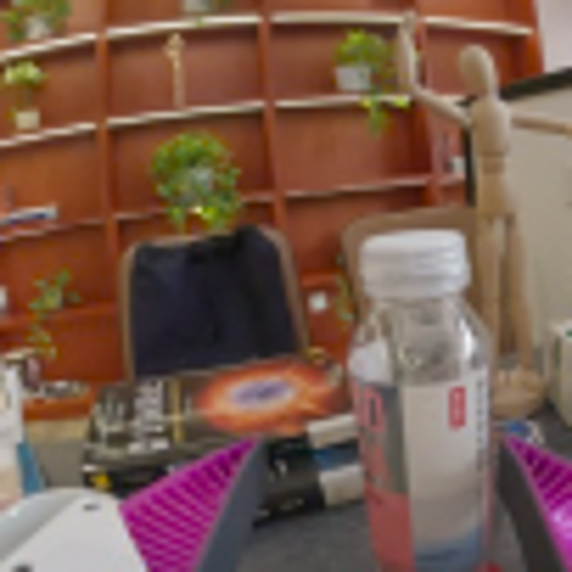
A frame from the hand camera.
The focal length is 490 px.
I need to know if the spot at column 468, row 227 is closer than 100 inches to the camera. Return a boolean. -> True
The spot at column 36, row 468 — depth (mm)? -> The camera is 337 millimetres from the spot at column 36, row 468.
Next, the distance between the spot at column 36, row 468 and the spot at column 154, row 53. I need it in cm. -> About 230.9 centimetres.
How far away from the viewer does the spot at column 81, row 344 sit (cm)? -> 233.5 centimetres, roughly.
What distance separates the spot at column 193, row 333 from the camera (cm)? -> Its depth is about 93.2 centimetres.
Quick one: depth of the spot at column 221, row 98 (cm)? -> The depth is 228.7 centimetres.
